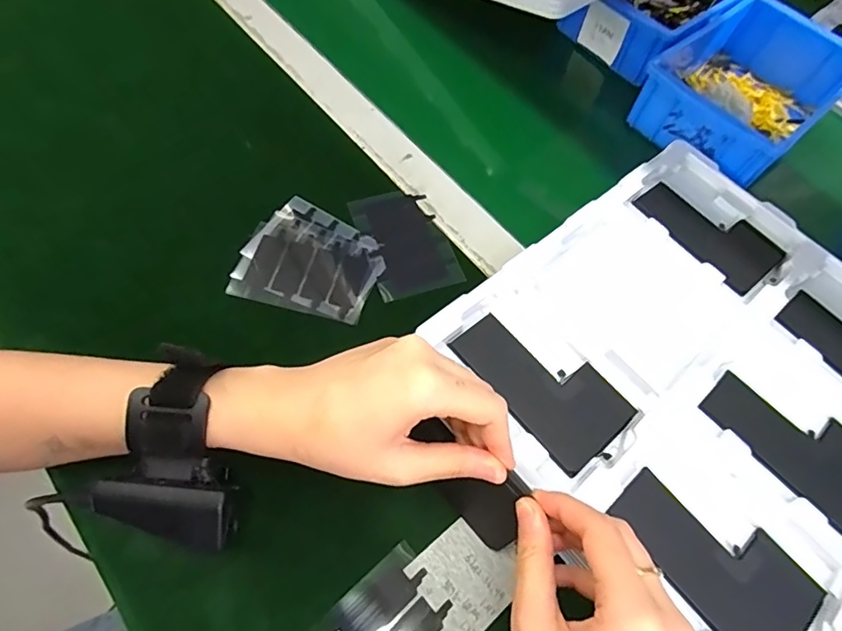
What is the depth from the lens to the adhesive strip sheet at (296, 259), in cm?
36.1
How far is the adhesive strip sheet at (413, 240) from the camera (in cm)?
37.9
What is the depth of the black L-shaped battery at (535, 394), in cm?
31.1
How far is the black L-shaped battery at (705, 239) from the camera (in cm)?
39.3
